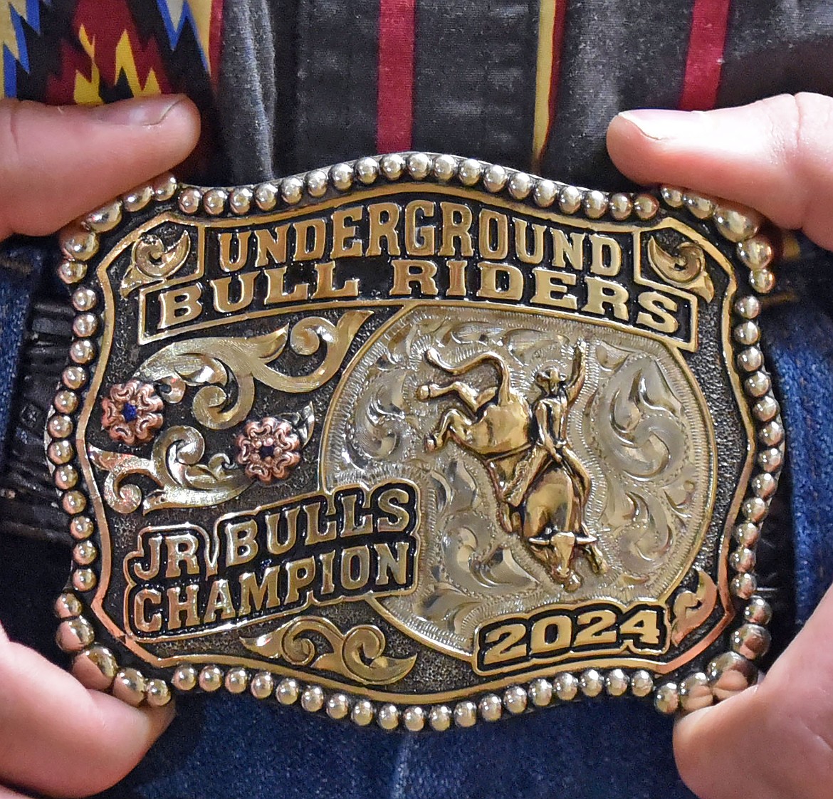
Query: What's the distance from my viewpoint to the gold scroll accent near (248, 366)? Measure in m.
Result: Maybe 0.203m.
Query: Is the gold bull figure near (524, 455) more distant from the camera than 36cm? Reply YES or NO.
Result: NO
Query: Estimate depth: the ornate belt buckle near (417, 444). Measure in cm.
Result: 20.2cm, roughly.
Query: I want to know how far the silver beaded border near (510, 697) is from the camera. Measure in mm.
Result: About 202mm.
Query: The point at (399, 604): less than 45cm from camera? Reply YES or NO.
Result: YES
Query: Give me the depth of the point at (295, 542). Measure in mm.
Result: The point at (295, 542) sits about 203mm away.
